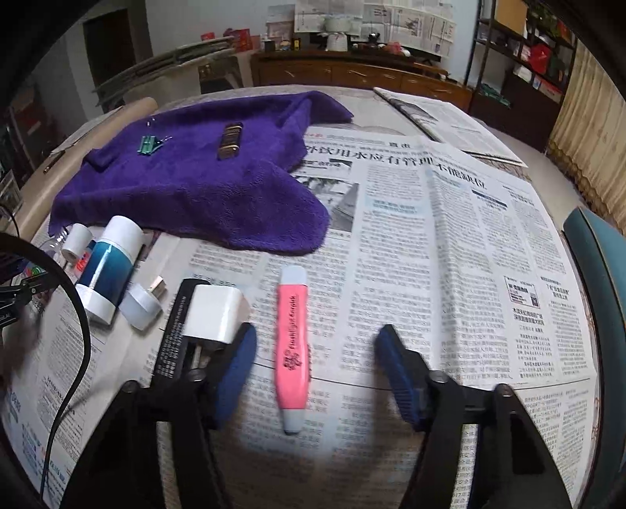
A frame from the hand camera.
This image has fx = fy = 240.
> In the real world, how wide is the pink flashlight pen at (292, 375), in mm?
16mm or so.
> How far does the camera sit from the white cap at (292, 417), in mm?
About 95mm from the camera.
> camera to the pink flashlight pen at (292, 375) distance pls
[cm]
Close to 10.3cm.
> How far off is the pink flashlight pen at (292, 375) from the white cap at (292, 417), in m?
About 0.021m, straight-line.
